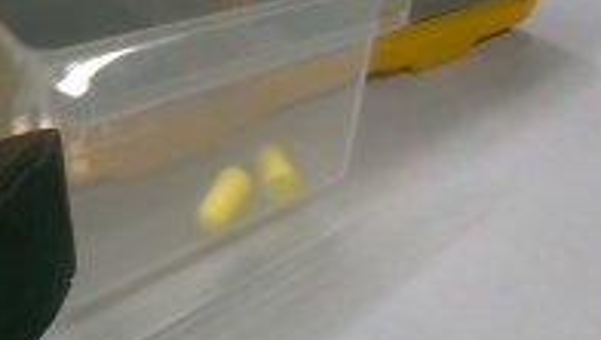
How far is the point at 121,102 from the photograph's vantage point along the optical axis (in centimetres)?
14.5

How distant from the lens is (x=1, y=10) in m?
0.201

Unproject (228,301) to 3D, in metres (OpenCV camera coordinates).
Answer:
(-0.024, 0.043, 0.226)

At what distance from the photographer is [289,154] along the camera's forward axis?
21.5 centimetres

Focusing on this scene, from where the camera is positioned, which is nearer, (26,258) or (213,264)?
(26,258)

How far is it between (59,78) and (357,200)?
6.44 inches

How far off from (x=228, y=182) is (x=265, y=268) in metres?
0.051

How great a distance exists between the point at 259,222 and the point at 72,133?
115 mm

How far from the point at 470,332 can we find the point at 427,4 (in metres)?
0.219

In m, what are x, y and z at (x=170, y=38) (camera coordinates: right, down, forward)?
(-0.030, -0.030, 0.150)

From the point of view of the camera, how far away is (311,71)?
0.656 ft

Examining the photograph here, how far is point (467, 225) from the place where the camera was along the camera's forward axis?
27.3 centimetres

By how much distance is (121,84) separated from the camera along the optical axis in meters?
0.145

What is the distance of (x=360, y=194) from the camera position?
282mm

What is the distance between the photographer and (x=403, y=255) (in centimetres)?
25.4

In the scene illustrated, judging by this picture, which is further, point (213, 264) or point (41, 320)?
point (213, 264)

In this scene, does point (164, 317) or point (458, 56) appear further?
point (458, 56)

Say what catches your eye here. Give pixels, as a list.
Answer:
- clear drawer (164,75)
